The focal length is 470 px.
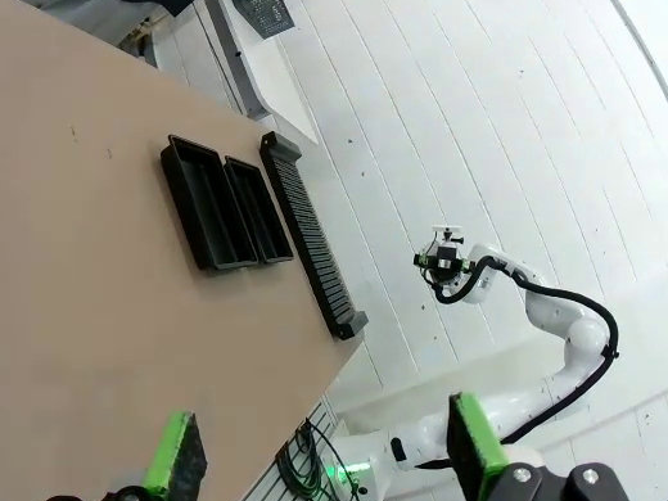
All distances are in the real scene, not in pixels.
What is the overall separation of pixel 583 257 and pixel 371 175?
1.073m

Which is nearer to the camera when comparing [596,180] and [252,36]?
[252,36]

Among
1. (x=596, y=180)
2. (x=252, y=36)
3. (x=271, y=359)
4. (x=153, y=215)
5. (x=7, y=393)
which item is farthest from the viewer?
(x=596, y=180)

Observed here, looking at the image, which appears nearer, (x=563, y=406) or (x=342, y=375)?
(x=563, y=406)

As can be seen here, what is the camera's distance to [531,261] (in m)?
1.999

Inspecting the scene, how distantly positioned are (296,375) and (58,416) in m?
0.464

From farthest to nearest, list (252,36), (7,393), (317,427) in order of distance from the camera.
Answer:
(252,36)
(317,427)
(7,393)

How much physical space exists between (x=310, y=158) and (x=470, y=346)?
1175mm

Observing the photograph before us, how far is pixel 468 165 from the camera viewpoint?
81.49 inches

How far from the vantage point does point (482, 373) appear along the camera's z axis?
6.607 feet

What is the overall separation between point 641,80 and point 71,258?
2.439 m

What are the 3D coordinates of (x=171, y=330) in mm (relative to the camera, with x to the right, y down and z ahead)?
(-172, 84, 467)

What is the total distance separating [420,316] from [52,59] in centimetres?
190.8

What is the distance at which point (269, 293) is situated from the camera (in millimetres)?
747

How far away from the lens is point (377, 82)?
7.122ft

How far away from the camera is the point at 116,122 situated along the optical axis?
50.5cm

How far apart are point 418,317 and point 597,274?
88.2 centimetres

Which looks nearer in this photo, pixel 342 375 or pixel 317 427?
pixel 317 427

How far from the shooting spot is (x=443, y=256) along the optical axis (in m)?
1.153

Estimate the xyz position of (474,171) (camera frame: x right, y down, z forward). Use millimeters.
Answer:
(648, -368, 2064)

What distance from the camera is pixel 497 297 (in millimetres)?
2006

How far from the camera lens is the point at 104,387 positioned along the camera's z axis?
342 millimetres

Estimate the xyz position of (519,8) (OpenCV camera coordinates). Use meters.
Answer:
(0.920, -1.220, 1.982)
